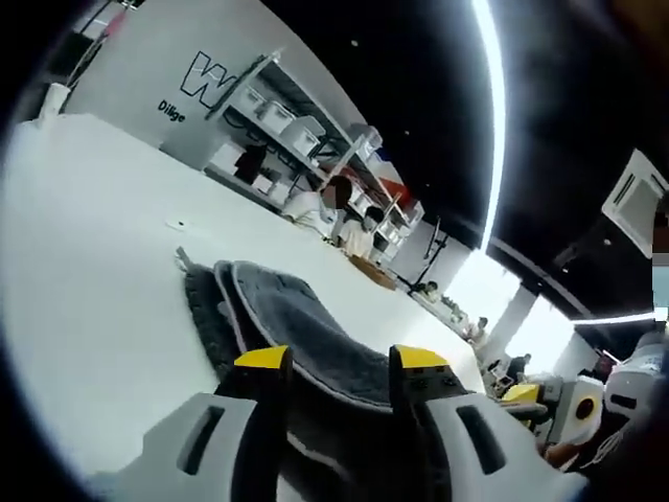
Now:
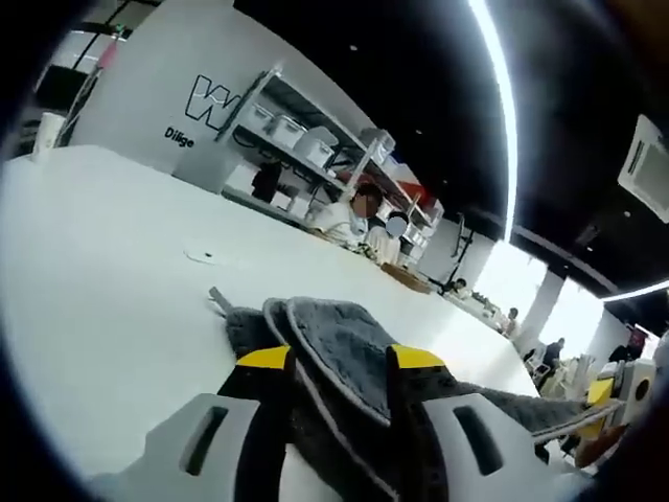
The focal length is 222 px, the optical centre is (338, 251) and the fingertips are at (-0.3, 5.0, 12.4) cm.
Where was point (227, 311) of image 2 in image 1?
[188, 267]
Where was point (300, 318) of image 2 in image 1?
[240, 276]
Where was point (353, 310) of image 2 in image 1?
[295, 282]
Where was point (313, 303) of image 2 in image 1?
[256, 268]
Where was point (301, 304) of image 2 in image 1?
[245, 266]
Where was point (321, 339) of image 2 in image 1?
[260, 301]
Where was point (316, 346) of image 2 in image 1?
[255, 308]
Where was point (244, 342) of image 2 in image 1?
[198, 301]
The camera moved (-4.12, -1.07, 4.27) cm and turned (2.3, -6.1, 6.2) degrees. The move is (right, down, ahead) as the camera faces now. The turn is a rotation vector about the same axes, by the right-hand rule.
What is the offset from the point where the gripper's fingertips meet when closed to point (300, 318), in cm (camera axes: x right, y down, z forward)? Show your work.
In image 1: (240, 276)
Lens distortion: too large to triangulate
Depth ≈ 17.3 cm
Right of the camera ≈ -3.1 cm
Down from the camera ≈ 5.5 cm
Offset = (right, down, depth) − fingertips = (-3.1, 5.5, 17.3) − (-0.3, 5.0, 12.4) = (-2.8, 0.5, 4.9) cm
Between the fingers? no
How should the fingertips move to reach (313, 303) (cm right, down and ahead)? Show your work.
In image 1: (256, 268)
Lens distortion: too large to triangulate
Depth ≈ 20.6 cm
Right of the camera ≈ -2.4 cm
Down from the camera ≈ 5.0 cm
Offset = (right, down, depth) − fingertips = (-2.4, 5.0, 20.6) − (-0.3, 5.0, 12.4) = (-2.1, 0.0, 8.2) cm
Between the fingers? no
